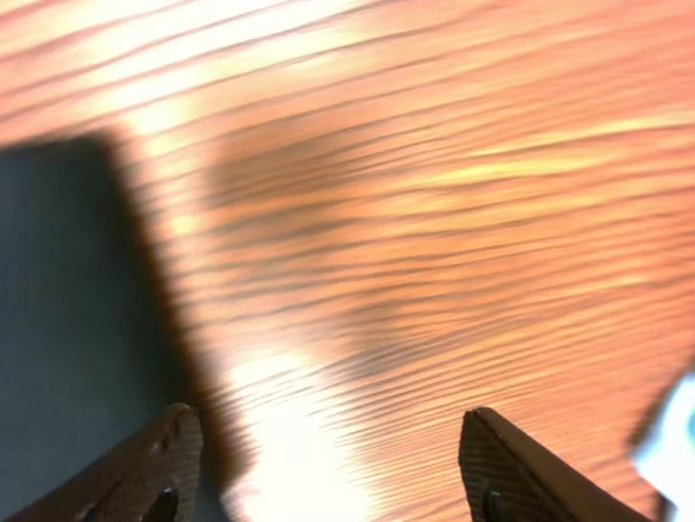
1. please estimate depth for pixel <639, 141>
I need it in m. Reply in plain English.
Pixel <639, 141> sits 0.189 m from the camera.
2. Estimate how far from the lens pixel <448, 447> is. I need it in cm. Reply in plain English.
From the viewpoint of this photo, pixel <448, 447> is 22.2 cm away.
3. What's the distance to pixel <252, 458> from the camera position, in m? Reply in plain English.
The z-distance from the camera to pixel <252, 458> is 0.208 m.
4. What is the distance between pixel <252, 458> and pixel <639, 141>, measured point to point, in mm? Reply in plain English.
As the crow flies, pixel <252, 458> to pixel <639, 141> is 209 mm.
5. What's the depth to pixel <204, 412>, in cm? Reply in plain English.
Pixel <204, 412> sits 19.7 cm from the camera.
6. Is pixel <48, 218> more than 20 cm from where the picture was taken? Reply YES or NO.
NO
